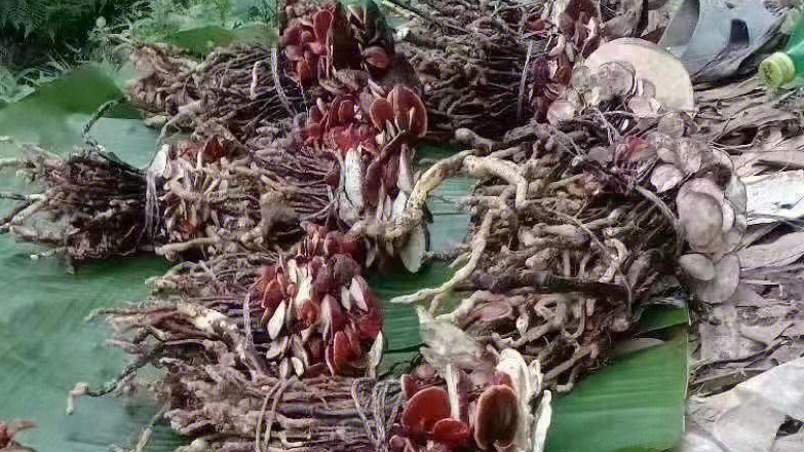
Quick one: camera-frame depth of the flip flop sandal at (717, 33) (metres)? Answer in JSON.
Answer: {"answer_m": 1.91}
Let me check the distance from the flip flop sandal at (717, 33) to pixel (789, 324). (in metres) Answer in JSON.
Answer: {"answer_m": 0.70}
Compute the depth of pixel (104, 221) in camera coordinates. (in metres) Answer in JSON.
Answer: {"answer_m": 1.63}
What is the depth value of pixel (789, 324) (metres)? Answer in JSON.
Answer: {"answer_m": 1.33}
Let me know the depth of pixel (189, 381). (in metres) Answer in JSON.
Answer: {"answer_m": 1.26}
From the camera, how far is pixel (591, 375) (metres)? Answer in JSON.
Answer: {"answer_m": 1.30}
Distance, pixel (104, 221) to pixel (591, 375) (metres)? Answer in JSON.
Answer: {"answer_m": 0.56}
